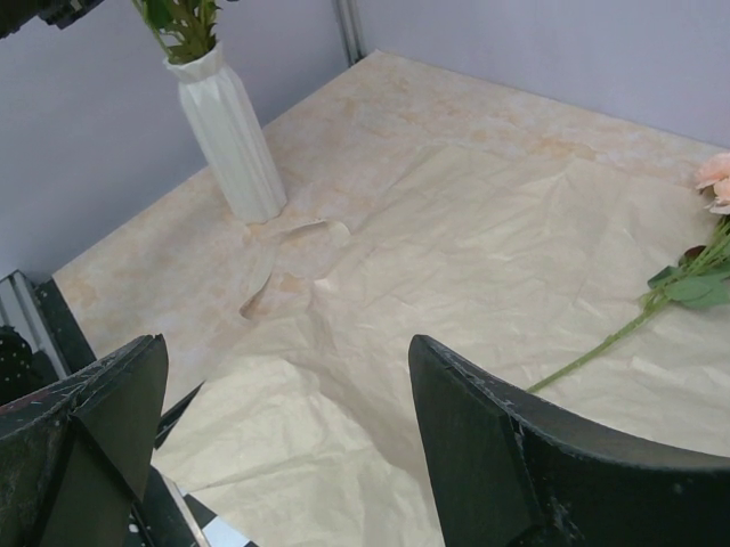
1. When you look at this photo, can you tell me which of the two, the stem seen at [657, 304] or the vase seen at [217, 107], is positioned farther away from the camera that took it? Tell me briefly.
The farther one is the vase.
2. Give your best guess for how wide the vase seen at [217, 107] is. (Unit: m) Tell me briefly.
0.078m, roughly.
